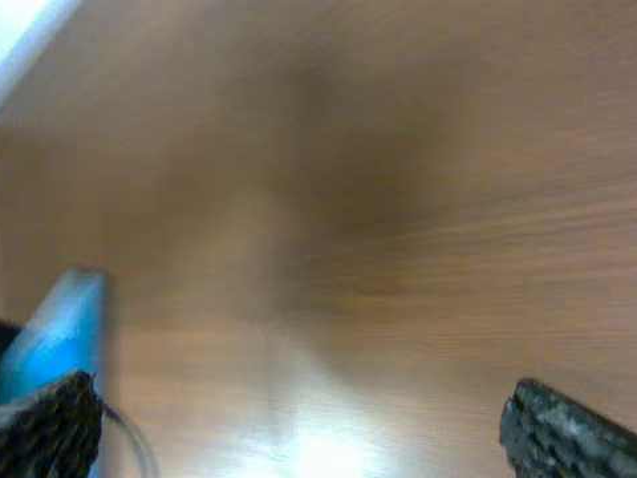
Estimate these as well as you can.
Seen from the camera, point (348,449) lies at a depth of 28.6 cm.
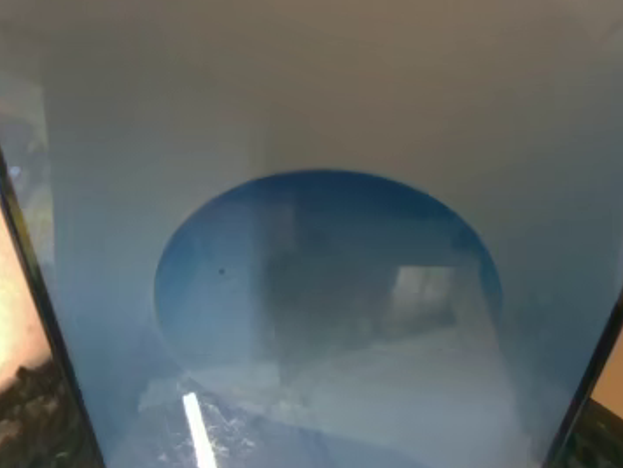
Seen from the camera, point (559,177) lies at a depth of 6.7 cm.
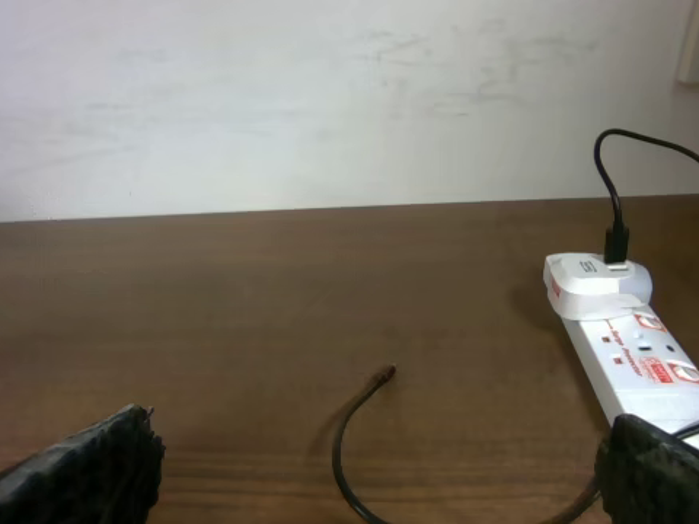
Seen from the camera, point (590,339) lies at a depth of 32.2 cm.
